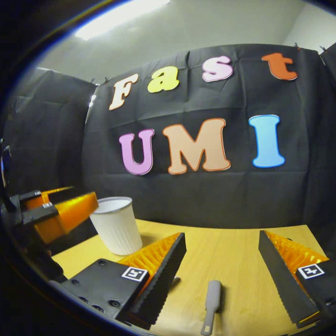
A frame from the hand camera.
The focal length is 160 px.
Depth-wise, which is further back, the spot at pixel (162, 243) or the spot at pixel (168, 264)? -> spot at pixel (162, 243)
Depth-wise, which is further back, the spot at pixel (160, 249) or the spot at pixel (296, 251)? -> spot at pixel (160, 249)
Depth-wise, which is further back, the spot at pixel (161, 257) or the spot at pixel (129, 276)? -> spot at pixel (161, 257)
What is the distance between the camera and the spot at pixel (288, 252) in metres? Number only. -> 0.066
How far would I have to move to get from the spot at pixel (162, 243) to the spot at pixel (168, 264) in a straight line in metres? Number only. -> 0.027
